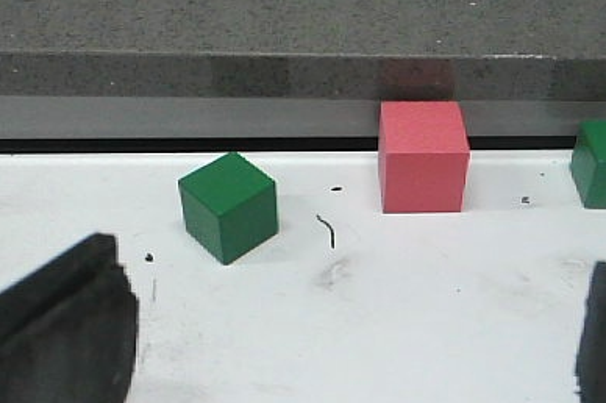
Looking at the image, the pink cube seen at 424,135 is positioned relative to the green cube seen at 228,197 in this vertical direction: up.
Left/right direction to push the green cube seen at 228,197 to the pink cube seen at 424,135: right.
